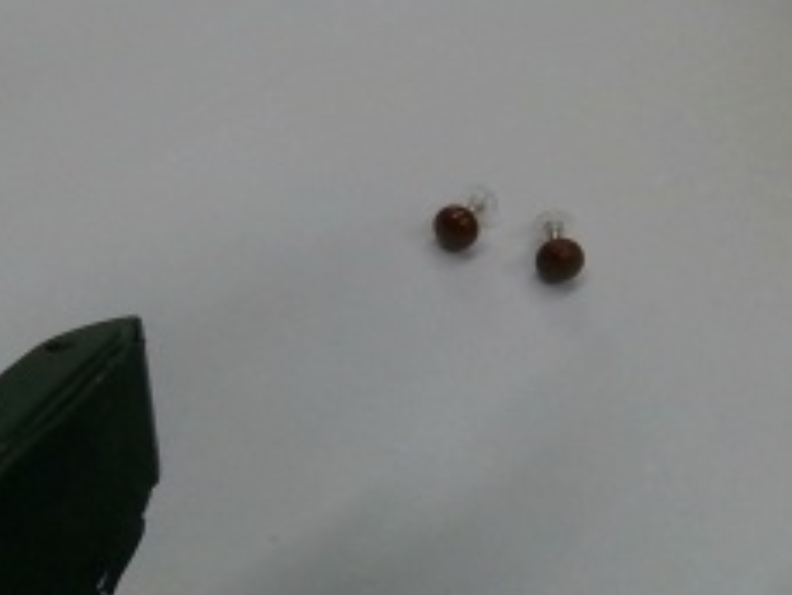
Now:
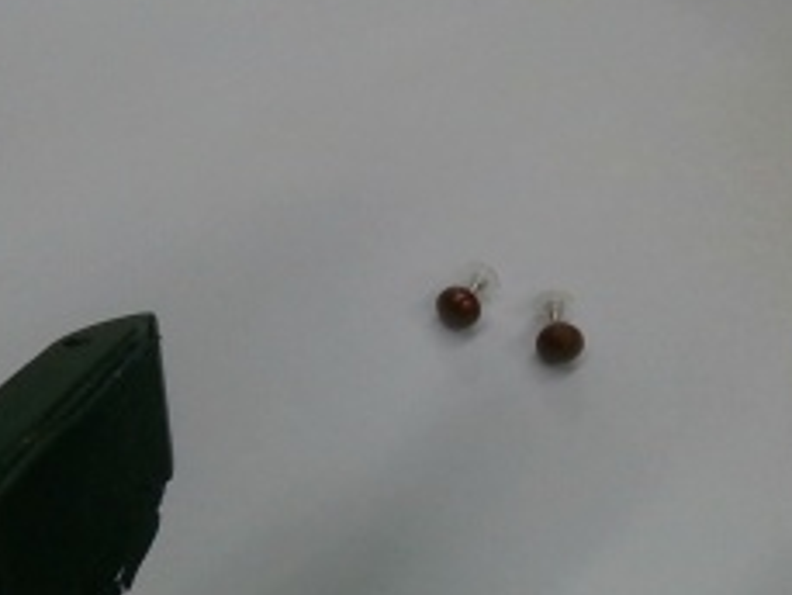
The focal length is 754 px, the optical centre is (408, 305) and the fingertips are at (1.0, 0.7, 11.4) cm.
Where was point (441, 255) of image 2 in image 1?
[438, 182]
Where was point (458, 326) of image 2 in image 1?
[456, 248]
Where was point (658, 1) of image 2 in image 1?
out of view
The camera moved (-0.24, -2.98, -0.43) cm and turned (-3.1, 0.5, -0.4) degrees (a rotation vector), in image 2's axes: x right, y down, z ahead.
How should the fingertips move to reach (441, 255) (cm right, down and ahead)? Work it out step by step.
Match in image 1: (438, 182)
Lens distortion: small
Without the rotation = (438, 182) rotated by (3.1, -0.5, 0.4) degrees = (433, 140)
Shift in y = 140 - 255 = -115 px
Pixels from centre = 140 - 305 = -165 px
Depth = (focal length * move down - pixels from centre * move ahead) / shift = (754 * (-2.98) - (-165) * (-0.43)) / (-115) = (-2246.92 - 70.95) / (-115) = -2317.87 / (-115) = 20.2 cm
Right of the camera = (x - centre x) * depth / focal length = (441 - 408) * 20.2 / 754 = 0.9 cm
Down from the camera = (y - centre y) * depth / focal length = (255 - 305) * 20.2 / 754 = -1.3 cm
From the fingertips = (right, down, depth) - fingertips = (0.9, -1.3, 20.2) - (1.0, 0.7, 11.4) = (-0.1, -2.0, 8.8) cm
Between the fingers? no
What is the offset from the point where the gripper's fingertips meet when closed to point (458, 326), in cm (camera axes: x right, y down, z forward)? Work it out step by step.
Match in image 1: (456, 248)
Lens distortion: small
Without the rotation = (456, 248) rotated by (3.1, -0.5, 0.4) degrees = (450, 207)
Shift in y = 207 - 326 = -119 px
Pixels from centre = 207 - 305 = -98 px
Depth = (focal length * move down - pixels from centre * move ahead) / shift = (754 * (-2.98) - (-98) * (-0.43)) / (-119) = (-2246.92 - 42.14) / (-119) = -2289.06 / (-119) = 19.2 cm
Right of the camera = (x - centre x) * depth / focal length = (458 - 408) * 19.2 / 754 = 1.3 cm
Down from the camera = (y - centre y) * depth / focal length = (326 - 305) * 19.2 / 754 = 0.5 cm
From the fingertips = (right, down, depth) - fingertips = (1.3, 0.5, 19.2) - (1.0, 0.7, 11.4) = (0.3, -0.2, 7.8) cm
Between the fingers? no
